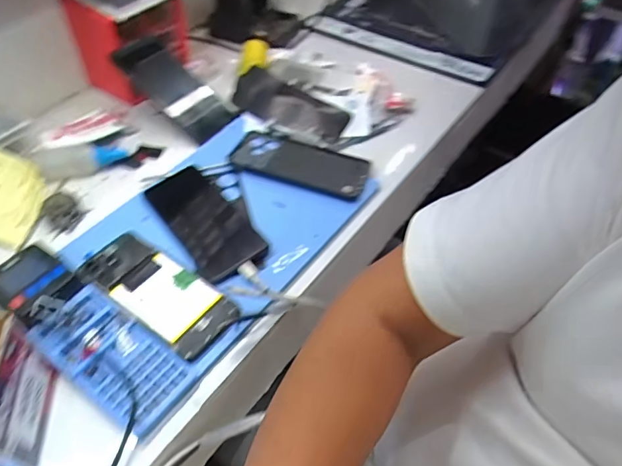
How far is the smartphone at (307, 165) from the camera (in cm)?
56.3
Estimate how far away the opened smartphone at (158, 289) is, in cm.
44.8
